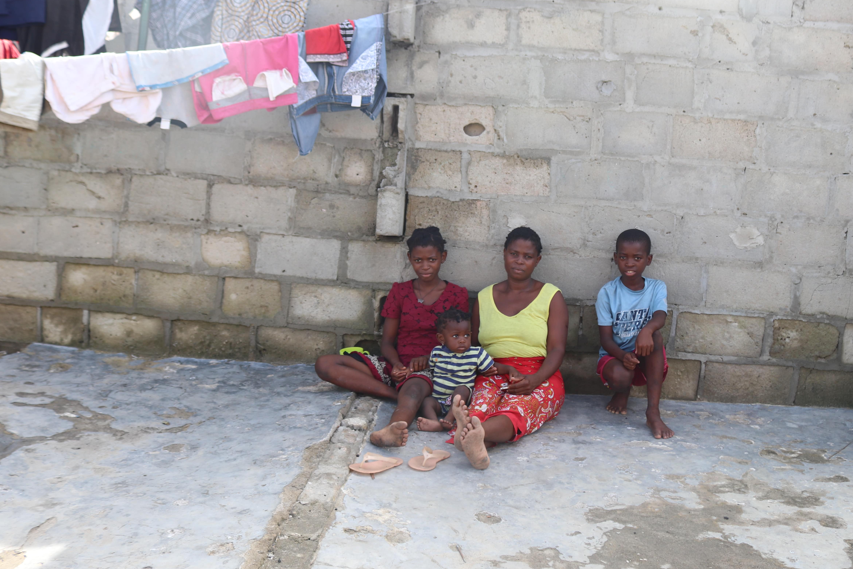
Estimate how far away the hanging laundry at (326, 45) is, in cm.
405.5
